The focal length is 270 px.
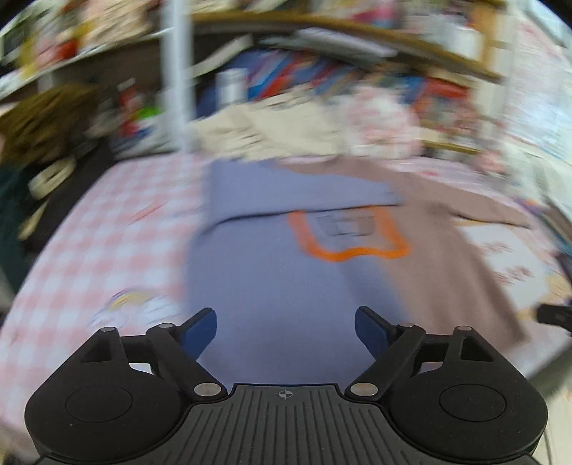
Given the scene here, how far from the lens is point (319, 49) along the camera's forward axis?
49.3 centimetres

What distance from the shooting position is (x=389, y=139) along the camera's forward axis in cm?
54.3

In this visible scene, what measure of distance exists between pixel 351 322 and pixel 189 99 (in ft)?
1.752

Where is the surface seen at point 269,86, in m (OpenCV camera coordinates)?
(-0.042, -0.390, 0.564)

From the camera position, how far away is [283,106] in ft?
1.839

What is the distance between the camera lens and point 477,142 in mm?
687

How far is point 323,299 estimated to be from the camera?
0.253 metres

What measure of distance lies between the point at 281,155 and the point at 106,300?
1.404ft

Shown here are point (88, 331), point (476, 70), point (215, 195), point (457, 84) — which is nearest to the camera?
point (88, 331)

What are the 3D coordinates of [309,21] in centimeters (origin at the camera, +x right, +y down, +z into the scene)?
(5.1, -49.9, 43.4)

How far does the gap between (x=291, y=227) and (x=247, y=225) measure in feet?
0.183

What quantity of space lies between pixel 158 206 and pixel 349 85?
0.544 meters

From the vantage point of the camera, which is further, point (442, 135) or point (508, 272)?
point (442, 135)

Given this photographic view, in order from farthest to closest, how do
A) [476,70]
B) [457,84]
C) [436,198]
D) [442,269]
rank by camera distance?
1. [457,84]
2. [476,70]
3. [436,198]
4. [442,269]

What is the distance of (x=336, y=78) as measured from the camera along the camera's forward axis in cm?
57.0

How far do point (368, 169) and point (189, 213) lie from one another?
338 mm

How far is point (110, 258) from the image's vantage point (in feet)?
0.943

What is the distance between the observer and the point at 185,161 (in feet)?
1.706

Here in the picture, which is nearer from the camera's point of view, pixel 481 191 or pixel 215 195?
pixel 215 195

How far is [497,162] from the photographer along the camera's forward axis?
59.0 cm

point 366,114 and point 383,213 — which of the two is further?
point 366,114

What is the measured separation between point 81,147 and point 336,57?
62.7cm

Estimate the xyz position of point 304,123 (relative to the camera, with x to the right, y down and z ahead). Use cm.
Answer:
(3.8, -27.4, 55.0)
